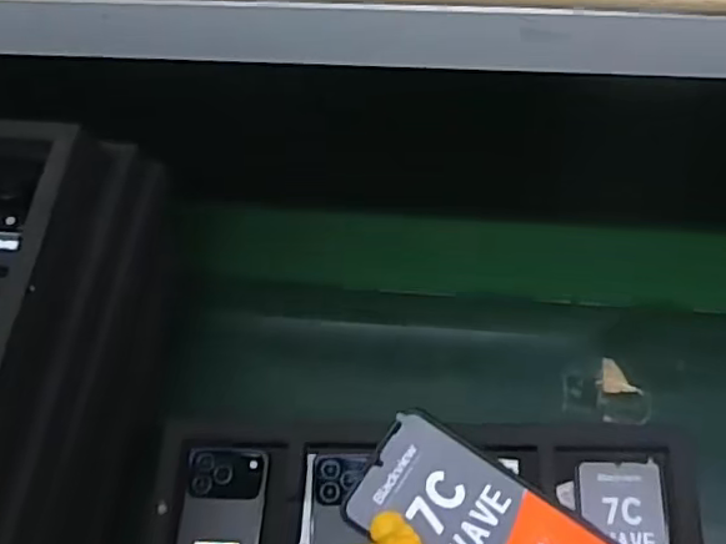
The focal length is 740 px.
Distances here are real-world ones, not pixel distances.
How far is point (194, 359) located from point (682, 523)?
48.7 cm

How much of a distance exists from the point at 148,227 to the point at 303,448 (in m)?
0.257

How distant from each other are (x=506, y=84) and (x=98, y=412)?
1.819ft

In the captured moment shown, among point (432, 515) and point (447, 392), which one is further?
point (447, 392)

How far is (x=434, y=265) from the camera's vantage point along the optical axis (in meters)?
0.878

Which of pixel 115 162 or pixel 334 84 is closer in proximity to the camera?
pixel 115 162

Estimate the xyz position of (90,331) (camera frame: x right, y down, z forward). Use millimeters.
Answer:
(-229, 51, 638)

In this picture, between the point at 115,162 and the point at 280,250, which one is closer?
the point at 115,162

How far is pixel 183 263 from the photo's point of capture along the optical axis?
0.763 meters

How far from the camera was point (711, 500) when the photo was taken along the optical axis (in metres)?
0.678

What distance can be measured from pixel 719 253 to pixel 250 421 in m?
0.566

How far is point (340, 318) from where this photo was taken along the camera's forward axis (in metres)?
0.832

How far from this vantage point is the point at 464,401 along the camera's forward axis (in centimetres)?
77.2

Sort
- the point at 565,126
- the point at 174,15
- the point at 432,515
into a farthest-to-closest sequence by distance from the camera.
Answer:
the point at 565,126, the point at 174,15, the point at 432,515

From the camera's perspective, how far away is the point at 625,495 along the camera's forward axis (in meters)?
0.635

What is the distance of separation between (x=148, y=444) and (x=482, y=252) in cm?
43.4

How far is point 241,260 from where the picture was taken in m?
0.798

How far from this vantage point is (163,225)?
0.742m

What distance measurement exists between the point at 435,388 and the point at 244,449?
215 mm

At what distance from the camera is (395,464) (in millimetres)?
423

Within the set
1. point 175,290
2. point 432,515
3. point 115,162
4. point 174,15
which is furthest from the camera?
point 175,290

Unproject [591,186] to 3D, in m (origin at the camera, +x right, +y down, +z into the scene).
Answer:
(0.273, -0.102, 0.867)

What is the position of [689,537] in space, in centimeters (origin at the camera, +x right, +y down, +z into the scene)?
(28.1, 22.9, 60.8)
